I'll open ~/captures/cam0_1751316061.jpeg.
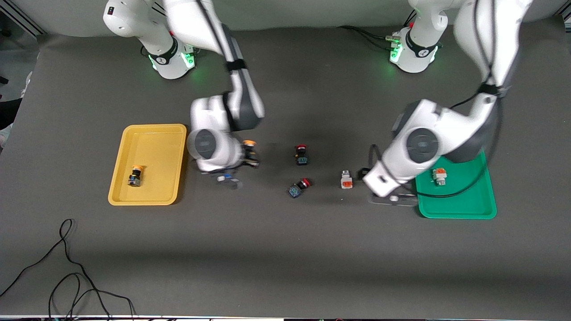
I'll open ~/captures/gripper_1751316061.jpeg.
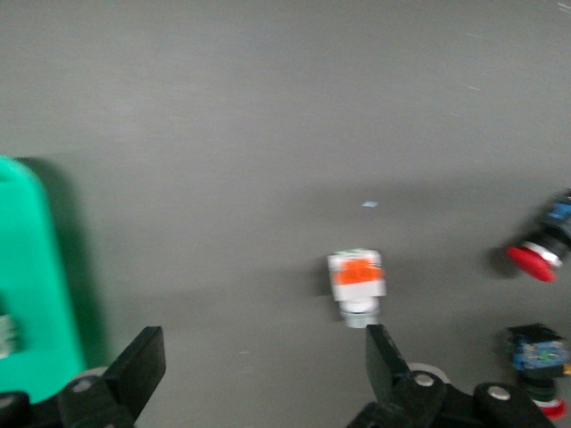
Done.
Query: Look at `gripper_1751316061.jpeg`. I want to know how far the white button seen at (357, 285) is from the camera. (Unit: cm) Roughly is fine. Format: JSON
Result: {"answer_cm": 29}
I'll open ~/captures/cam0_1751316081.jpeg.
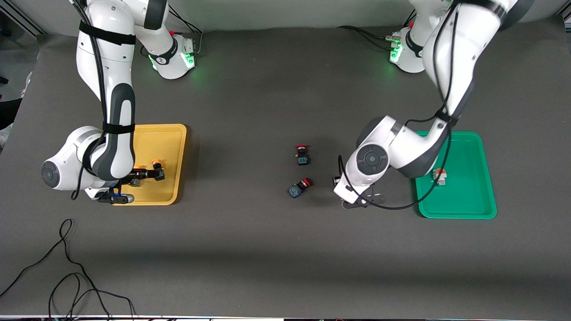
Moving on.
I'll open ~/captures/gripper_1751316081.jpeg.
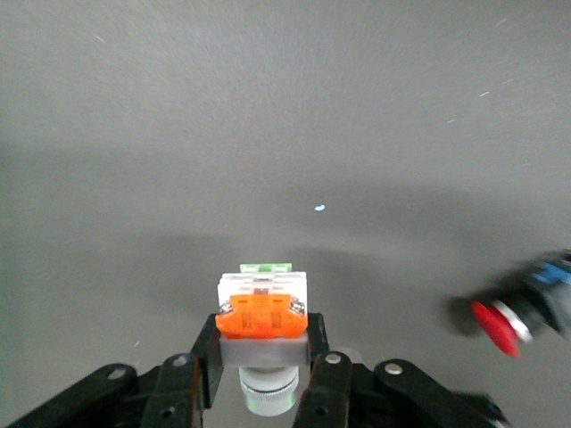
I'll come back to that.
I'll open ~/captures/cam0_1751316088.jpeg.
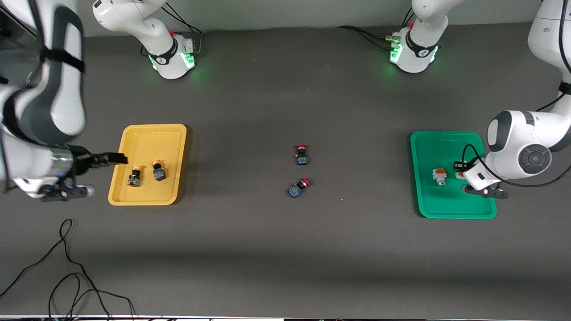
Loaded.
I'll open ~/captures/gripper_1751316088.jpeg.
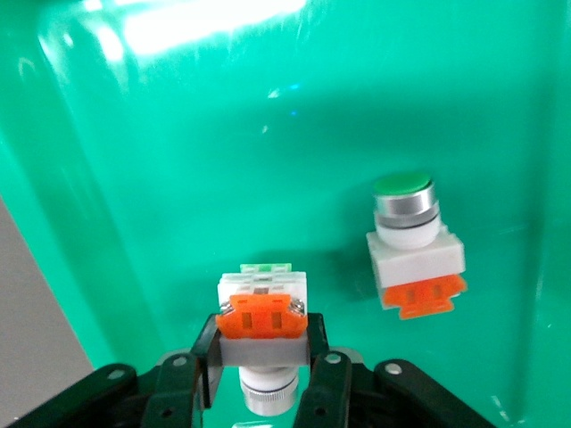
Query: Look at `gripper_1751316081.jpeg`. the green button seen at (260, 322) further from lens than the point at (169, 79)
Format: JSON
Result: {"answer": false}
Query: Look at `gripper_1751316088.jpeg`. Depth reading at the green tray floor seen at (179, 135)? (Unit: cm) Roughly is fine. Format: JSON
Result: {"answer_cm": 16}
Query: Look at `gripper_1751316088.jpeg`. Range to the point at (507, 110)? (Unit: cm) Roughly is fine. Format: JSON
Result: {"answer_cm": 15}
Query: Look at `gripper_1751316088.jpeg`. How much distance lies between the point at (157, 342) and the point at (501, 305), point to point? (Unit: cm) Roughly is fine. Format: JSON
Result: {"answer_cm": 20}
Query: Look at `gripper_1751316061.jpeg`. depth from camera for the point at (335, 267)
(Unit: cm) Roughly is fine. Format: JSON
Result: {"answer_cm": 29}
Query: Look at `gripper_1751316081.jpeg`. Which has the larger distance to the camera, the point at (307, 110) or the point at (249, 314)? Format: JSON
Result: {"answer": "point at (307, 110)"}
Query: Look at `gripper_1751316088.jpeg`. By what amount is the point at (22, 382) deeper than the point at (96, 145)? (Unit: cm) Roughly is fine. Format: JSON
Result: {"answer_cm": 6}
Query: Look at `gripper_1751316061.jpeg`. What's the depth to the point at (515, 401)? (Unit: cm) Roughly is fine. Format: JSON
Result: {"answer_cm": 9}
